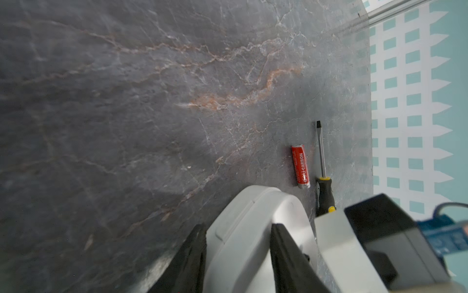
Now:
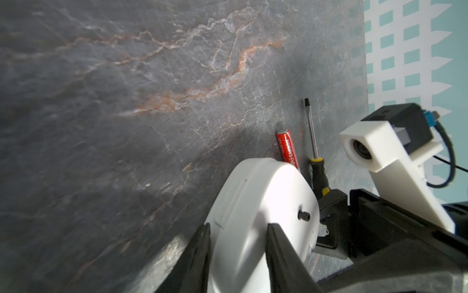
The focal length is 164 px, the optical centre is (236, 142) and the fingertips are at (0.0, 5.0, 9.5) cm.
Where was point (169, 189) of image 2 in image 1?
[204, 175]
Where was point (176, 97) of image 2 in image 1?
[218, 99]
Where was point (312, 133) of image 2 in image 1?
[321, 153]
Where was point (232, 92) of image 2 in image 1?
[260, 104]
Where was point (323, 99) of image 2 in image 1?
[332, 125]
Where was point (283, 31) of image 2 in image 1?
[303, 61]
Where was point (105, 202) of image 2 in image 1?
[157, 173]
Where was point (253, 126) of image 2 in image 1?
[273, 136]
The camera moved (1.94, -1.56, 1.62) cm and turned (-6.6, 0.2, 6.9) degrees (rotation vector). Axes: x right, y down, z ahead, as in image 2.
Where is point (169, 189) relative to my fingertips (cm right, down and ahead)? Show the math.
In image 1: (204, 175)
Lens distortion: small
With the camera's turn undone = (204, 175) rotated by (6.6, -0.2, -6.9) degrees = (207, 159)
Shift in x = 207 − 169 = 38 px
Pixels from centre = 207 − 236 = -29 px
Depth = (focal length × move right − pixels from centre × move ahead) / shift = (164 × 1.94 − (-29) × 1.62) / 38 = (318.16 − (-46.98)) / 38 = 365.14 / 38 = 9.6 cm
Right of the camera ≈ -3.9 cm
Down from the camera ≈ 2.6 cm
From the fingertips = (right, down, depth) − fingertips = (-3.9, 2.6, 9.6) − (0.0, 5.0, 9.5) = (-3.9, -2.4, 0.1) cm
Between the fingers? no
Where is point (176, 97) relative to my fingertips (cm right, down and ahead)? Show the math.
In image 1: (218, 99)
Lens distortion: small
With the camera's turn undone = (218, 99) rotated by (6.6, -0.2, -6.9) degrees = (210, 81)
Shift in x = 210 − 176 = 34 px
Pixels from centre = 210 − 236 = -26 px
Depth = (focal length × move right − pixels from centre × move ahead) / shift = (164 × 1.94 − (-26) × 1.62) / 34 = (318.16 − (-42.12)) / 34 = 360.28 / 34 = 10.6 cm
Right of the camera ≈ -3.9 cm
Down from the camera ≈ -2.7 cm
From the fingertips = (right, down, depth) − fingertips = (-3.9, -2.7, 10.6) − (0.0, 5.0, 9.5) = (-3.9, -7.7, 1.1) cm
Between the fingers? no
